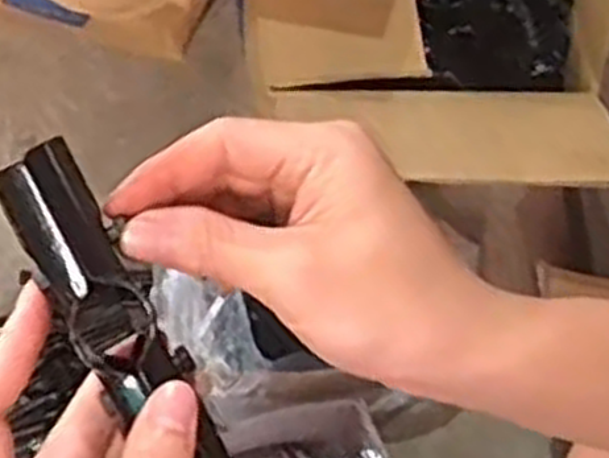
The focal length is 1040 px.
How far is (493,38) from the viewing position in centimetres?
92.9

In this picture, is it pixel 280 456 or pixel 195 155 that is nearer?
pixel 195 155

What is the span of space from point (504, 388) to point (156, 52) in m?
0.73

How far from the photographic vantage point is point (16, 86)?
1.01 metres

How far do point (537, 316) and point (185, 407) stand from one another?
12.3cm

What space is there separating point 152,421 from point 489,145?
0.51 m

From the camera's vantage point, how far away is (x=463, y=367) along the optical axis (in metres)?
0.36

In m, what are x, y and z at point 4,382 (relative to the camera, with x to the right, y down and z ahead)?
(-0.099, 0.050, 0.339)

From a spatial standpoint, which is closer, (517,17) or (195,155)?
(195,155)

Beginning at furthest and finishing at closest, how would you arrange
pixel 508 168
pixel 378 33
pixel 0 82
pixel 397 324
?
pixel 0 82
pixel 378 33
pixel 508 168
pixel 397 324

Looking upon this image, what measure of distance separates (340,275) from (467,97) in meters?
0.53

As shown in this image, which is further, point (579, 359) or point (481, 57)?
point (481, 57)

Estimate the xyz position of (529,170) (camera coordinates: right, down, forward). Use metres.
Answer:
(0.165, -0.043, 0.780)

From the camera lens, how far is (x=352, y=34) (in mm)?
916

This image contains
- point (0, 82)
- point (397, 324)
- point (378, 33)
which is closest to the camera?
point (397, 324)

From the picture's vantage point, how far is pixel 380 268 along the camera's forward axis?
35.4cm

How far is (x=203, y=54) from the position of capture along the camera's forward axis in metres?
1.09

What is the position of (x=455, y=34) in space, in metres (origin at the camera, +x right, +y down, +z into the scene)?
(0.132, -0.170, 0.925)

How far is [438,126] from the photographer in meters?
0.82

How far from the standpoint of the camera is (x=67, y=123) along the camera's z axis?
1010 millimetres

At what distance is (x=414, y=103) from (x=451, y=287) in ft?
1.64

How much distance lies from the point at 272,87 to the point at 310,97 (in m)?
0.04

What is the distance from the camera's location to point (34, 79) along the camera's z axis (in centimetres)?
101.9
